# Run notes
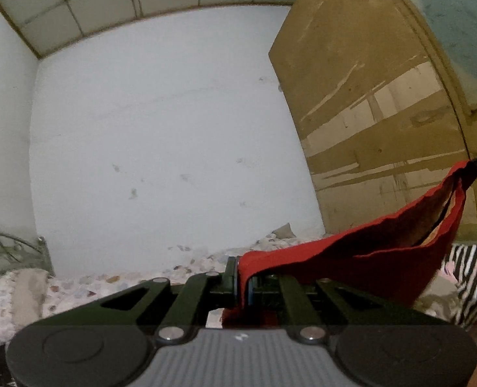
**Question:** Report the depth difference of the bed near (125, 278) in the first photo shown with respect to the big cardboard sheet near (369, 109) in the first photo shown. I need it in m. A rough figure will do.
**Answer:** -0.2 metres

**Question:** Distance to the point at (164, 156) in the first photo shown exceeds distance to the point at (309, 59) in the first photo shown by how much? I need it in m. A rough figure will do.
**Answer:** 0.3 metres

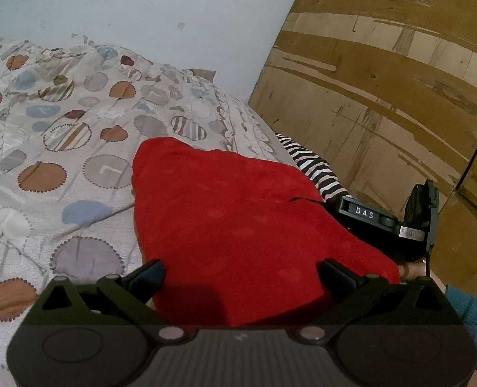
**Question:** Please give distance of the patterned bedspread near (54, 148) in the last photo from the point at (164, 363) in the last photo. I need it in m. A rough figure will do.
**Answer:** 0.3 metres

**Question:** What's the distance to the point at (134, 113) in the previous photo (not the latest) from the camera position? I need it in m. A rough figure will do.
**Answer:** 1.7 metres

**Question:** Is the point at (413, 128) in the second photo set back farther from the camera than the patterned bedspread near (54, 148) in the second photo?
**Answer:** yes

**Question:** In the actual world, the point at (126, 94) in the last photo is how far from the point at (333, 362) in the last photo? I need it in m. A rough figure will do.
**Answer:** 0.5 metres

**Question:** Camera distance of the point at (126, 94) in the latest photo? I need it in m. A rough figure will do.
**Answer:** 0.4 metres

